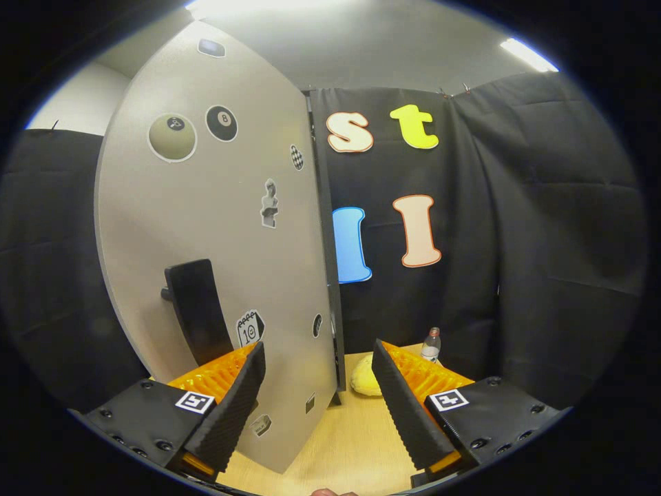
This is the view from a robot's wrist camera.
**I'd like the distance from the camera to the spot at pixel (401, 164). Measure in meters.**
0.816 m

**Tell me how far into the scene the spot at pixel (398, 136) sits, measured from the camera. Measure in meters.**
0.808 m

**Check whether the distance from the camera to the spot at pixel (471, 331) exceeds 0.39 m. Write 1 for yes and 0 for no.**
1

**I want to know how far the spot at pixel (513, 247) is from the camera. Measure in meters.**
0.688 m

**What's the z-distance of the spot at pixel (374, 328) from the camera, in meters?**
0.850 m

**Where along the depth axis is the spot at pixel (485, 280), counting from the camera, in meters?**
0.772 m

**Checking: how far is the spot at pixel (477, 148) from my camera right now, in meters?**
0.742 m

